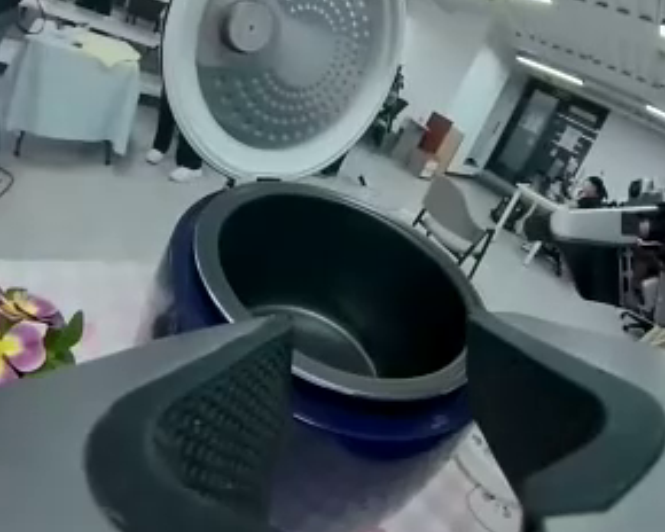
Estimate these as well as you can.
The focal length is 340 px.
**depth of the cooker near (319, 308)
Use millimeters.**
around 404 millimeters

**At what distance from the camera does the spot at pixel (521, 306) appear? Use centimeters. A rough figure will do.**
around 268 centimeters

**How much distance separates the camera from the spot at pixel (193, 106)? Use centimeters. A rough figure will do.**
around 24 centimeters

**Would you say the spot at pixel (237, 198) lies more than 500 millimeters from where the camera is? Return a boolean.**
false

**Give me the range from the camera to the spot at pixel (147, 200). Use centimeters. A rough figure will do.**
around 186 centimeters

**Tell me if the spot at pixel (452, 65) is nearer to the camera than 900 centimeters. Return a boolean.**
true

